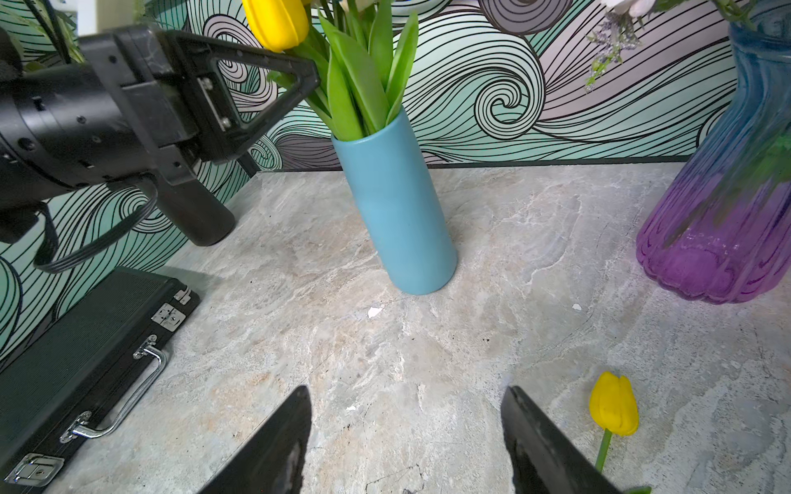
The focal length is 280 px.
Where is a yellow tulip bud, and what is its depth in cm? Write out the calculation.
Pixel: (278, 23)
Edges: (249, 26), (309, 26)
Apparent size = 309 - 249 = 60 px
Real size ≈ 3.6 cm
Depth = focal length × real size / apparent size = 280 × 3.6 / 60 = 16.8 cm
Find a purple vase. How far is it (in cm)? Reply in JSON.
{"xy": [715, 234], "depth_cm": 24.3}
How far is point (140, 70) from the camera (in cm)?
13.0
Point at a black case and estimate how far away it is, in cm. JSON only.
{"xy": [103, 340], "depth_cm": 40.6}
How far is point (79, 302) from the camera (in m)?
0.49
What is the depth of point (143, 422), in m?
0.38
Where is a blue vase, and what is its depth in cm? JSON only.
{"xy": [383, 163], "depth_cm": 25.6}
